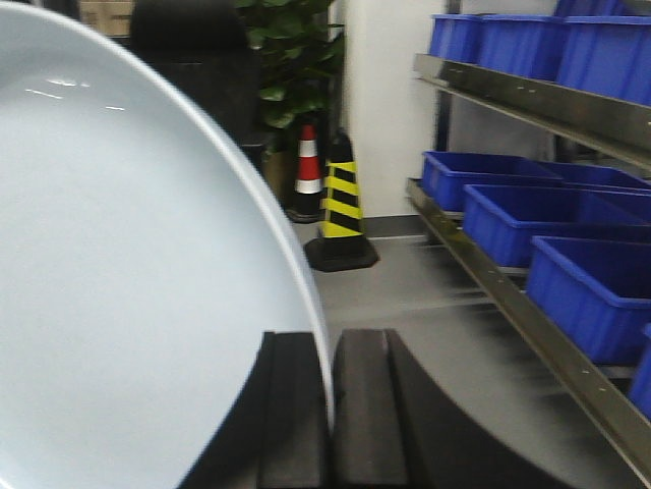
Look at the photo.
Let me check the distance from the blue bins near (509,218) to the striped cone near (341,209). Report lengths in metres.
approximately 0.95 meters
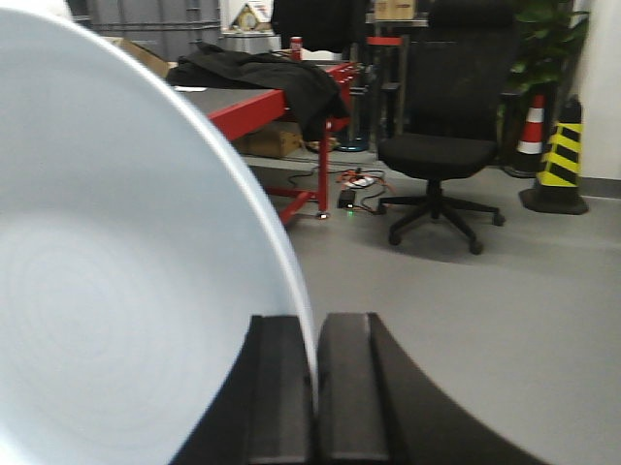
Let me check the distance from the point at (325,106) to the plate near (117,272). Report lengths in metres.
approximately 2.11 meters
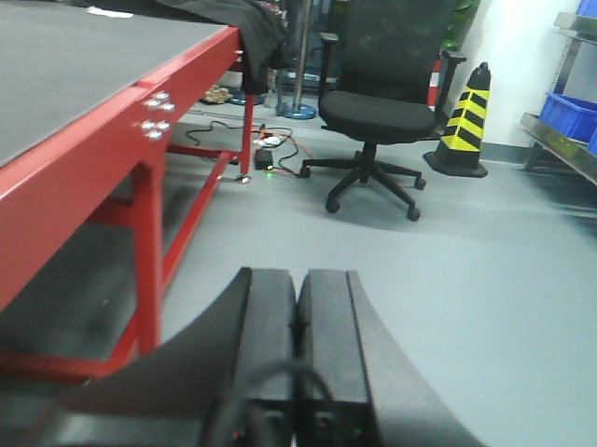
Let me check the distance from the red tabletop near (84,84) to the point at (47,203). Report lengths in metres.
approximately 0.30 meters
